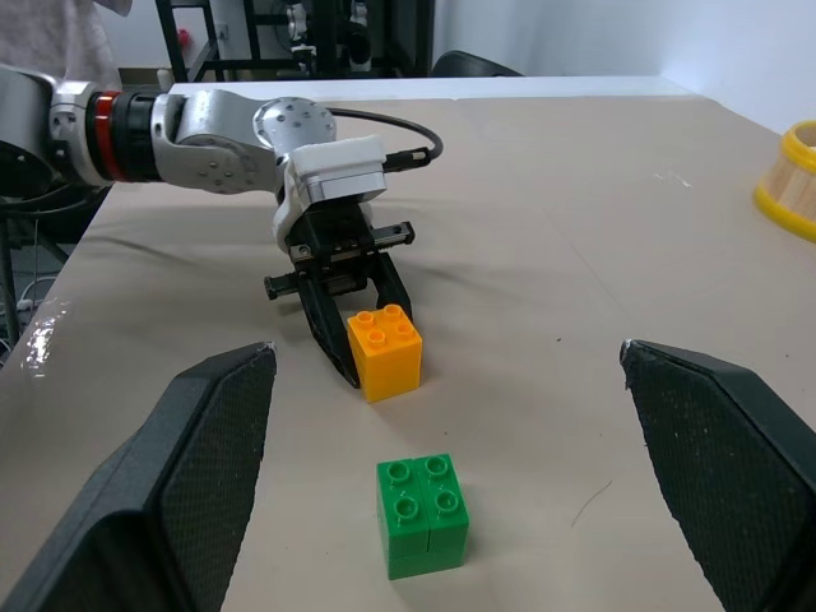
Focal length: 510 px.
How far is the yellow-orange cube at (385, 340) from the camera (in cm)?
28.8
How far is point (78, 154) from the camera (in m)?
0.313
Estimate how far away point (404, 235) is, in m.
0.318
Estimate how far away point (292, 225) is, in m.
0.301
